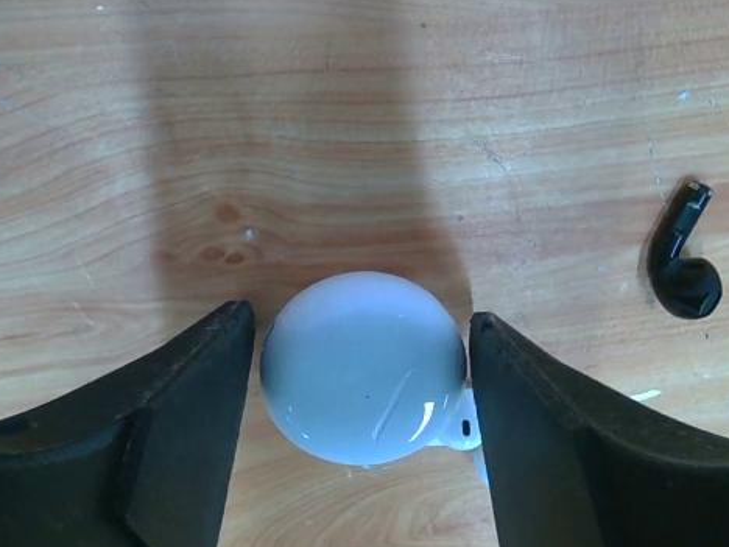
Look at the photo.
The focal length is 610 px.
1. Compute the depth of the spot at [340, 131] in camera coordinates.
~0.135 meters
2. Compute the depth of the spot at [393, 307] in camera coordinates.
~0.141 meters
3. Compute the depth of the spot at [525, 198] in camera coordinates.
~0.145 meters
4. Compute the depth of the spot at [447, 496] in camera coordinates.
~0.183 meters
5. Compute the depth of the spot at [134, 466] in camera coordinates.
~0.077 meters
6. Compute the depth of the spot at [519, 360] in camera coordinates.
~0.108 meters
